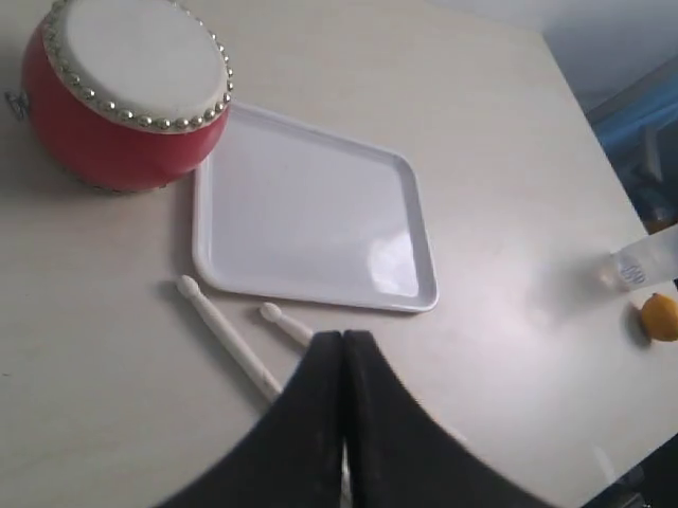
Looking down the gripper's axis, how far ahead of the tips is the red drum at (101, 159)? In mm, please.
247mm.
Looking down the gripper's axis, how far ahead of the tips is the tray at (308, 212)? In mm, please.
378mm.
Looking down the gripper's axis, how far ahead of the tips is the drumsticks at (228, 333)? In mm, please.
250mm.
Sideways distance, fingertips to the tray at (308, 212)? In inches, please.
Left by 1.2in.
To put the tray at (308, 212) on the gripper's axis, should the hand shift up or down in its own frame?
Down.
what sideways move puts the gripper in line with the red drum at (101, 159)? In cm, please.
Left by 16.0cm.
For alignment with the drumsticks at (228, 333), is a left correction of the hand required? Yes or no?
Yes.
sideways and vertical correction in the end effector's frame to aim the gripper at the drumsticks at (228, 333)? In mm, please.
Left by 86mm, then down by 145mm.
